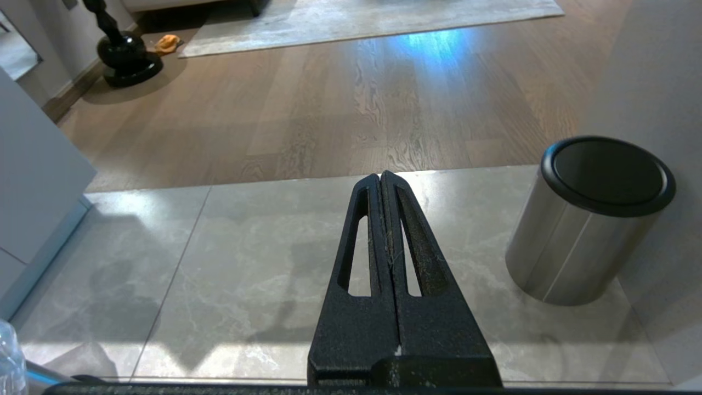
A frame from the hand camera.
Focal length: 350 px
The real-world length of the trash bin at [603, 191] comes to approximately 0.35 metres.
The camera is separated from the trash bin at [603, 191] by 0.59 metres.
The breadth of the trash bin at [603, 191] is about 0.22 metres.
